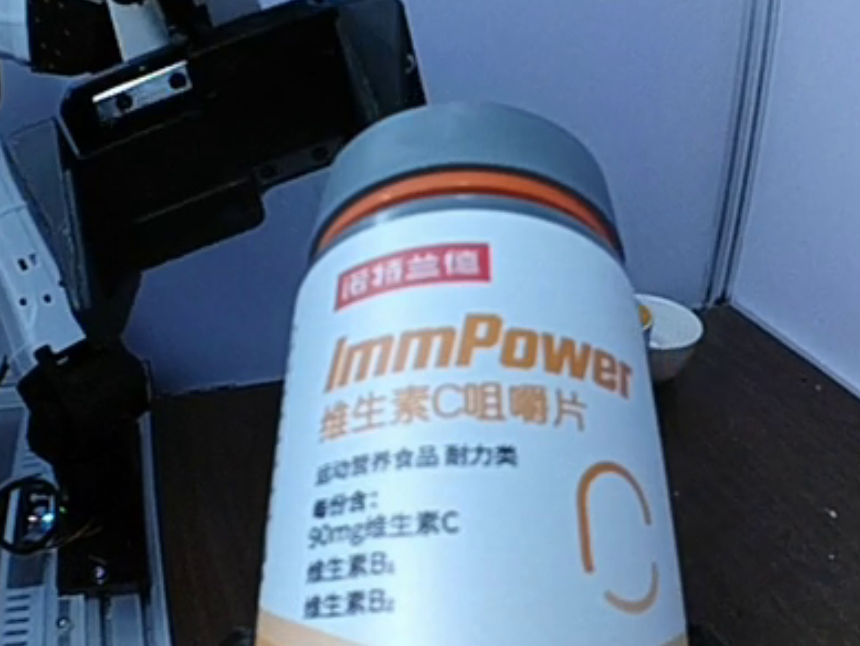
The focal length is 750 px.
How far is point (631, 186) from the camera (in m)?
0.88
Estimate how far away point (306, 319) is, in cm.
9.6
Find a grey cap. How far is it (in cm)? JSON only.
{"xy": [436, 136], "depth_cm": 10.4}
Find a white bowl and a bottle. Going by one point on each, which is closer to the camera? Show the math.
White bowl: at (677, 326), depth ≈ 74.2 cm
Bottle: at (472, 613), depth ≈ 6.2 cm
Compare the depths: 6.2 < 74.2
Closer: bottle
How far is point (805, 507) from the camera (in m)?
0.57
